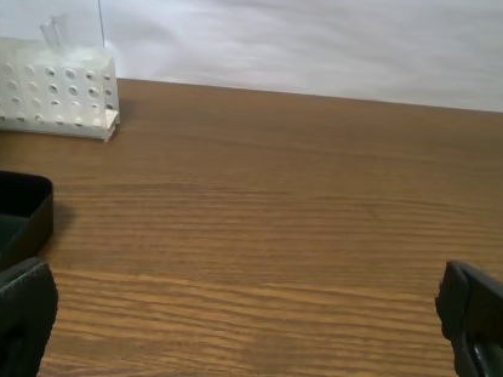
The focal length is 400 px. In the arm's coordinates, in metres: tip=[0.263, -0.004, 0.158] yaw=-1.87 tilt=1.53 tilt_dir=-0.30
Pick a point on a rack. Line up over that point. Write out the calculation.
Rack: pixel (30, 86)
Spot straight below the gripper: below the image
Gap right in the image ≈ -0.236 m
Gap up in the image ≈ 0.338 m
Image right, in the arm's axes = (cos(yaw), sin(yaw)) = (cos(-1.87), sin(-1.87)) = (-0.295, -0.956)
Image up, in the arm's axes = (-sin(yaw), cos(yaw)) = (0.956, -0.295)
Move = gap right × image right + gap up × image up = -0.236 × (-0.295, -0.956) + 0.338 × (0.956, -0.295) = (0.393, 0.126) m
New position = tip + move = (0.263, -0.004) + (0.393, 0.126) = (0.656, 0.122) m
Distance to move = √(0.393² + 0.126²) = 0.413 m
Lined up already (within 0.02 m)? 0.413 ≥ 0.02, so no
